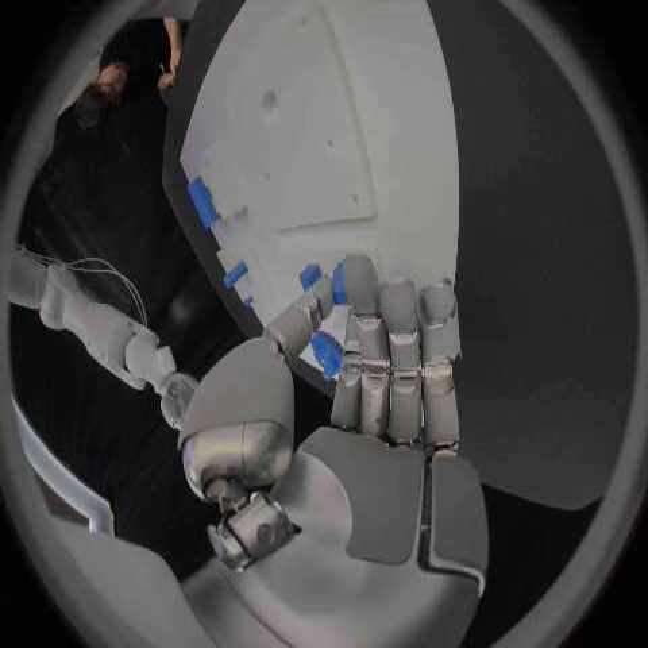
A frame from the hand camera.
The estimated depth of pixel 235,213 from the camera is 208 mm.
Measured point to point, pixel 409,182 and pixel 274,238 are 145 mm apart.
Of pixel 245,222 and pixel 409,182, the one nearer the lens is pixel 409,182.
